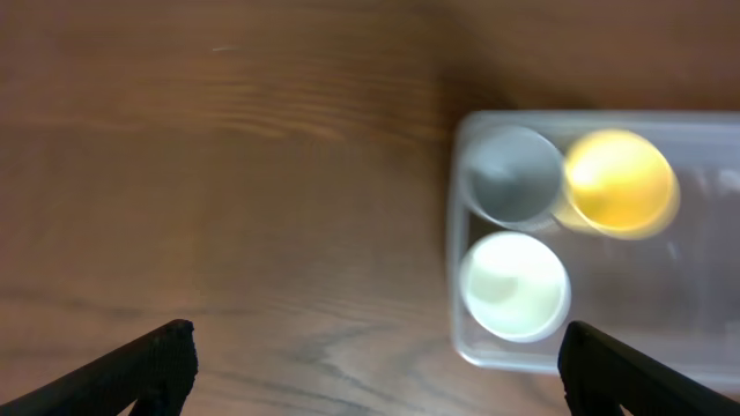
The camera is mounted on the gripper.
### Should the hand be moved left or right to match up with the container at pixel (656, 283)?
Right.

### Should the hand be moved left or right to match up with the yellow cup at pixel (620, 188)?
Right.

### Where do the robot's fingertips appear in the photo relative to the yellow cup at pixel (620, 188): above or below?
Below.

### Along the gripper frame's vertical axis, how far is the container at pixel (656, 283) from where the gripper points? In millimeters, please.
Down 146 millimeters.

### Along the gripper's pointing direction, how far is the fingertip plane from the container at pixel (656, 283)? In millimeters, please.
214 millimeters.

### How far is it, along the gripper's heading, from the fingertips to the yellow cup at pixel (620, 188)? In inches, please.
7.8 inches.

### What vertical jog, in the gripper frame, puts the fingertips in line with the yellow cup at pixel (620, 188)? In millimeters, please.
Down 42 millimeters.

